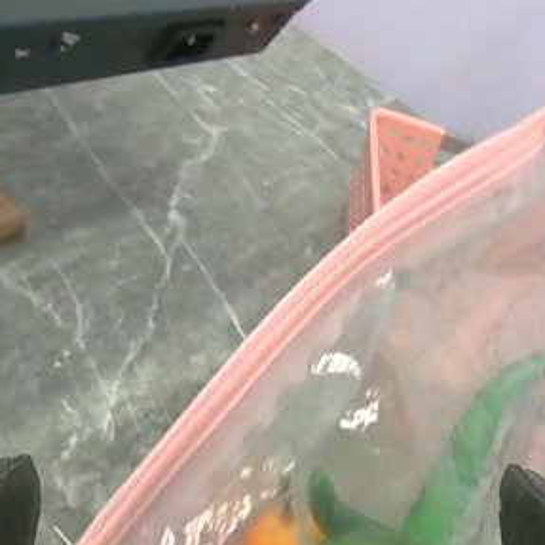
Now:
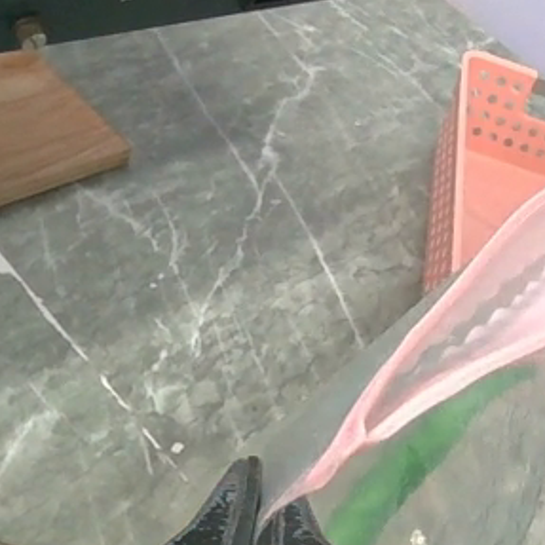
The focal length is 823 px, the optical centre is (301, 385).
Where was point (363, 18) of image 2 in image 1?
[263, 77]
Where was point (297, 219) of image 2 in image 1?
[209, 285]
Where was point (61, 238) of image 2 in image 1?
out of view
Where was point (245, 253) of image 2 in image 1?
[157, 324]
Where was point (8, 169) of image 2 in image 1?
out of view
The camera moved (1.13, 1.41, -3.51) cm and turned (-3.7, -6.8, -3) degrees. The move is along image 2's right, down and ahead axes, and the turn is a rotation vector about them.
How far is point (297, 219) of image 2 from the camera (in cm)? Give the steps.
Same point in image 1: (209, 285)
Lens distortion: small
Without the rotation = (209, 285) rotated by (3.7, 6.8, 3) degrees = (313, 229)
Disparity in x = 313 - 297 = 16 px
Pixels from centre = 313 - 301 = 12 px
Depth = (focal length * move right - pixels from centre * move ahead) / disparity = (823 * 1.13 - 12 * (-3.51)) / 16 = (929.99 - (-42.12)) / 16 = 972.11 / 16 = 60.8 cm
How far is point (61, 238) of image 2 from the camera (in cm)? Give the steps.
Same point in image 1: out of view, so can't triangulate
Estimated depth ~ 52.7 cm
